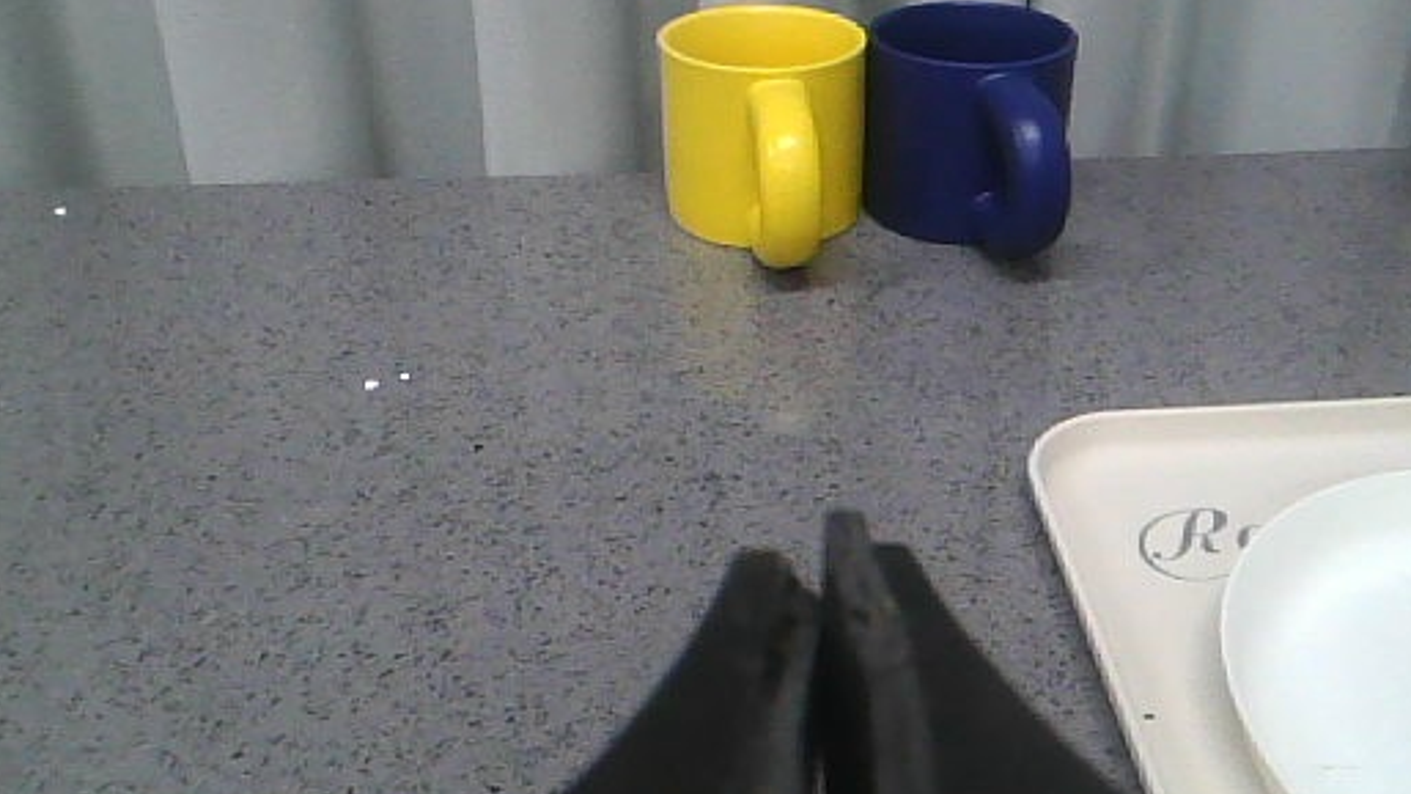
Query: Please compare the yellow mug at (761, 81) and the tray at (1151, 498) and say which is nearer to the camera.
Result: The tray.
Query: Need depth of the blue mug at (967, 75) from the camera.
Result: Approximately 53.5 centimetres.
Query: how wide is the yellow mug at (761, 81), more than 19 centimetres?
Result: Nope.
Query: how far away is the tray at (1151, 498) from the blue mug at (967, 75)
Result: Approximately 19.7 centimetres.
